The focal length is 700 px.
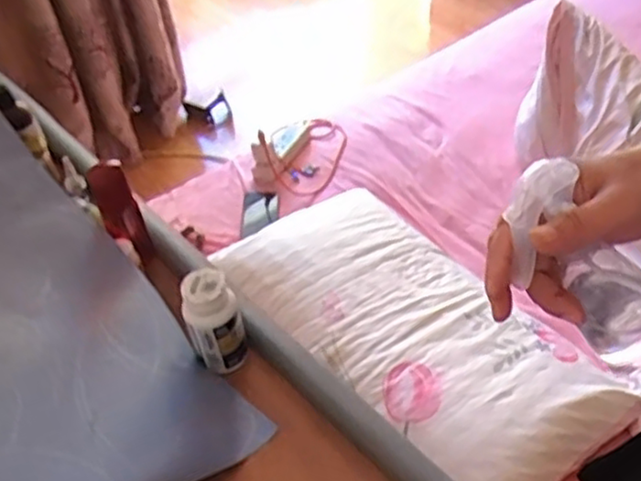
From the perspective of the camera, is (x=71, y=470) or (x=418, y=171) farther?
(x=418, y=171)

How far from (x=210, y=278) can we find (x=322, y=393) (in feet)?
0.523

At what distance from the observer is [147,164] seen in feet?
7.337

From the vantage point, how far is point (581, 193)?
1.280ft

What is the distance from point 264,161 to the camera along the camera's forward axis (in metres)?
1.619

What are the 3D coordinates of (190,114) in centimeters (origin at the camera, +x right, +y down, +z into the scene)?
(-41.9, -40.7, 239.1)

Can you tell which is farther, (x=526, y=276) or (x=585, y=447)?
(x=585, y=447)

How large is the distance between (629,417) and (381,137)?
0.883 m

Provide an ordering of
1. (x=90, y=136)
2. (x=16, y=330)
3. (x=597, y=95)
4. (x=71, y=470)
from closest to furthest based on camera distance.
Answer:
(x=71, y=470) < (x=16, y=330) < (x=597, y=95) < (x=90, y=136)

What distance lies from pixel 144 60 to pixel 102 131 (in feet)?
0.812

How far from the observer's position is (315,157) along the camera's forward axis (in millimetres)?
1694

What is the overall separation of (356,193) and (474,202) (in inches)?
10.25

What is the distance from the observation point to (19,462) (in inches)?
21.49

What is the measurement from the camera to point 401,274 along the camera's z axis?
4.178 feet

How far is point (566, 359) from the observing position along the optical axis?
1.111m

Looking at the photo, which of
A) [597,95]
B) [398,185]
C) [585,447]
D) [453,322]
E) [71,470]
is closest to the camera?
[71,470]

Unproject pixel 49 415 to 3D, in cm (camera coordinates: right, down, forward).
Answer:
(-21.6, 14.1, 58.1)

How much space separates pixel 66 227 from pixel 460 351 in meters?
0.635

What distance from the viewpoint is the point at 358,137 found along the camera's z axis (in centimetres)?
174.0

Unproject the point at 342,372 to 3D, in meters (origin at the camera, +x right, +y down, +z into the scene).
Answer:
(0.037, 0.210, 1.112)

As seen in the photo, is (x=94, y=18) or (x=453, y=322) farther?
(x=94, y=18)

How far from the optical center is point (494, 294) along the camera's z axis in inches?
15.78

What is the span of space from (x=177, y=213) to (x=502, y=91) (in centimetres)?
87.7
